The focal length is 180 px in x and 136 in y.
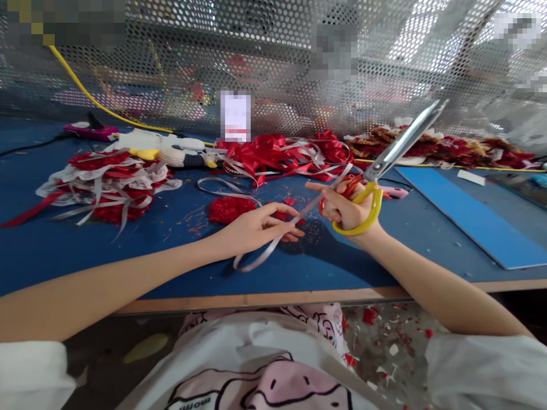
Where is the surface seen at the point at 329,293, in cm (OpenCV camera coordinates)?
(8.0, 16.8, 25.3)

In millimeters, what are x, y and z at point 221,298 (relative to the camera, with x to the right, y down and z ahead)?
(-67, 162, 238)

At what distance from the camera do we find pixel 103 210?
306mm

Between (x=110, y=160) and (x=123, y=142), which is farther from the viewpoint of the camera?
(x=123, y=142)

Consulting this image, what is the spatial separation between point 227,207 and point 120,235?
16.7 centimetres

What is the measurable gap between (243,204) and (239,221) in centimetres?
10.0

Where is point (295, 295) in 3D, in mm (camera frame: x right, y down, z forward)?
(30, 165, 248)

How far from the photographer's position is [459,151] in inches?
22.10

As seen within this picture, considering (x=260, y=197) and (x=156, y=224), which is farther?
(x=260, y=197)

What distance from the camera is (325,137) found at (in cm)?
51.1

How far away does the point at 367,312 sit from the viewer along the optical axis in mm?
978

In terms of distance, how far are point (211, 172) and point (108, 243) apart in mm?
253

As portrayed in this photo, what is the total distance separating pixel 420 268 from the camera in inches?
9.25

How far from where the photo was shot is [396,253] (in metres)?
0.24

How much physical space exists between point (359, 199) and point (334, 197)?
36 millimetres

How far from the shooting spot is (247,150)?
0.41 meters

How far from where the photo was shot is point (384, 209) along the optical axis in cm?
40.5

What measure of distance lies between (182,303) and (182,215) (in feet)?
0.57

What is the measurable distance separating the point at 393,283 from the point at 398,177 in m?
0.39

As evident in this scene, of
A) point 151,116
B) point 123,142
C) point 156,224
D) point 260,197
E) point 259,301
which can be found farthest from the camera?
point 151,116

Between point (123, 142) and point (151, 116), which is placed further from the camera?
point (151, 116)

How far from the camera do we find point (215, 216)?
1.049 ft

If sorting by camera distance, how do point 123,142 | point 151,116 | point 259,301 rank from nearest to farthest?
point 259,301
point 123,142
point 151,116
